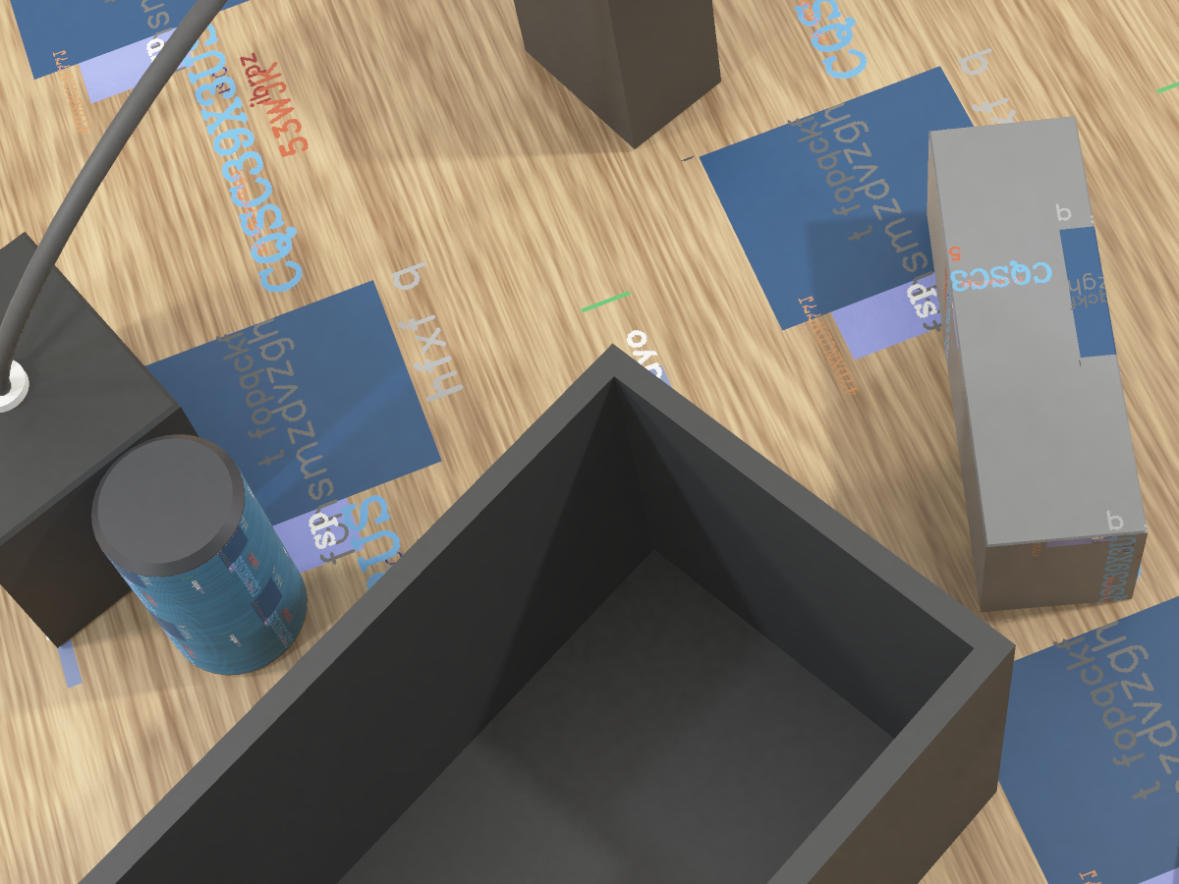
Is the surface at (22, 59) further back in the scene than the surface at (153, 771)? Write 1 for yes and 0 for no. 1
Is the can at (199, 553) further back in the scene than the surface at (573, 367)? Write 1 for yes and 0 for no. 0
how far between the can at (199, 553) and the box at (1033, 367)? 0.365 m or so.
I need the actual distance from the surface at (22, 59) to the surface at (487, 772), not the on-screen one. Somewhere around 0.491 m.
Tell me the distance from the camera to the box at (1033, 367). Estimated at 0.973 m.
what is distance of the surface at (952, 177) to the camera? 1.022 m from the camera.
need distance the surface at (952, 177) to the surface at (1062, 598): Best guess: 0.197 m.
